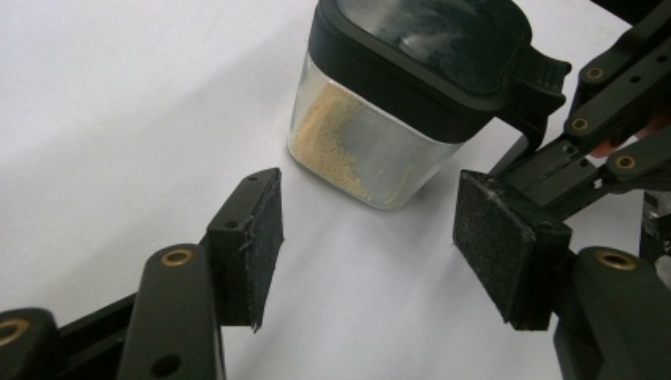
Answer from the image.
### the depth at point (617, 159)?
11.7 cm.

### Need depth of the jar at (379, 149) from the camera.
14.5 cm.

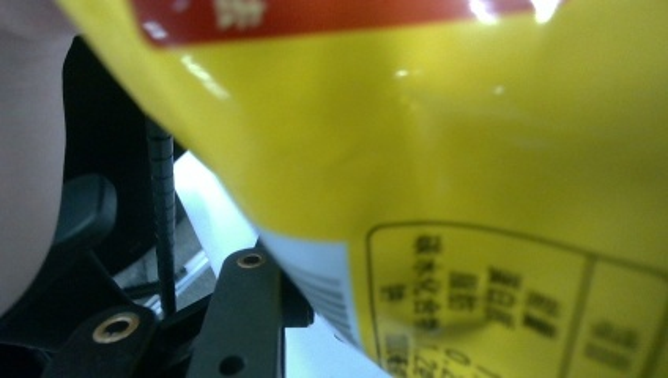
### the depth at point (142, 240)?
124.1 cm.

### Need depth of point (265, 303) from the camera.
7.6 cm.

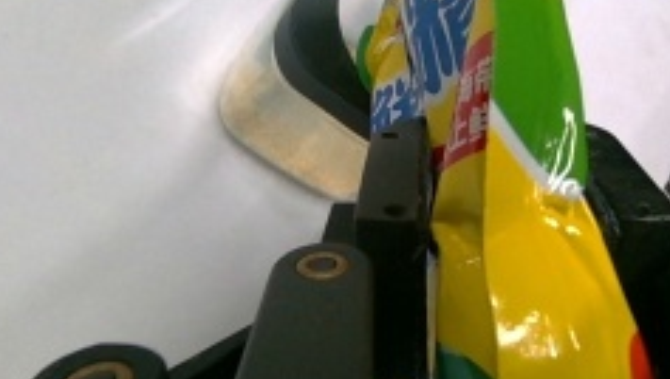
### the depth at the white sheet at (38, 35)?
22.5 cm.

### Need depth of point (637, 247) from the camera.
7.5 cm.

